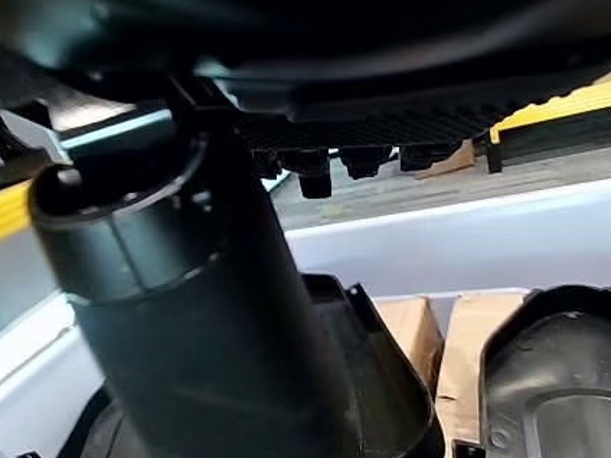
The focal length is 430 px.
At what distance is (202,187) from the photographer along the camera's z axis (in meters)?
0.065

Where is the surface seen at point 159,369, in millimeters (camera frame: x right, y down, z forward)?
(-24, 23, 70)

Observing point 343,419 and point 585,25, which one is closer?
point 585,25

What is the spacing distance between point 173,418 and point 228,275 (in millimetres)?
27

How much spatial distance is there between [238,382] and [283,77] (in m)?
0.050

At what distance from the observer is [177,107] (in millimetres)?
64

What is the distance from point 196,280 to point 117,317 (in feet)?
0.043

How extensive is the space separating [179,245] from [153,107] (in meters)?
0.020

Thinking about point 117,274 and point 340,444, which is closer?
point 117,274

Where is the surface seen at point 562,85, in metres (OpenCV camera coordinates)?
(0.037, -0.021, 0.063)

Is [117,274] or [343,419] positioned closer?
[117,274]

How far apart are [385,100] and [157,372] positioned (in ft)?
0.186

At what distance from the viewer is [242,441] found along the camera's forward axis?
77 mm

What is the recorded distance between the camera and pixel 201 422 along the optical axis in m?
0.075

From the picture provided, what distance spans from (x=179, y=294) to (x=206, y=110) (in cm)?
2.8

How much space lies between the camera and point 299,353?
0.081 m

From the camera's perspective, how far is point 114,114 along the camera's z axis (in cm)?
6.4

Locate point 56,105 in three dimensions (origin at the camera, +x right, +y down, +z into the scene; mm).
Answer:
(-36, -18, 64)

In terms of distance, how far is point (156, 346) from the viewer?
6.9 cm

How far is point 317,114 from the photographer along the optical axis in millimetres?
70

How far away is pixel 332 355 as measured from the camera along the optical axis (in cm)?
9.0
